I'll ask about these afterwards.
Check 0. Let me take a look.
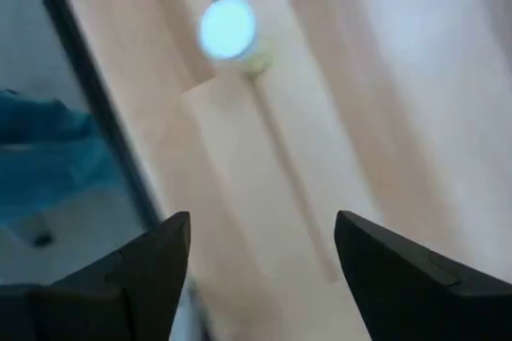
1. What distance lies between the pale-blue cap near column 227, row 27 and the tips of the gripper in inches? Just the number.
3.6
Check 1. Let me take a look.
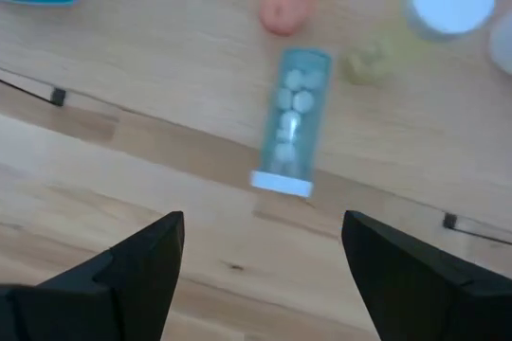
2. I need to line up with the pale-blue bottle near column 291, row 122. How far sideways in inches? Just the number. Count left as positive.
-0.6
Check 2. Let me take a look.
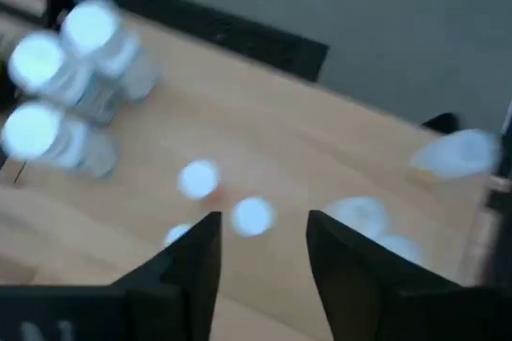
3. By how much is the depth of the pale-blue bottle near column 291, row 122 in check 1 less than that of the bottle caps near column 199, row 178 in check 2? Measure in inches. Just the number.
5.3
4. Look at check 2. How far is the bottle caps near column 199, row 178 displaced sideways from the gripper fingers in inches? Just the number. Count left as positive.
+1.7
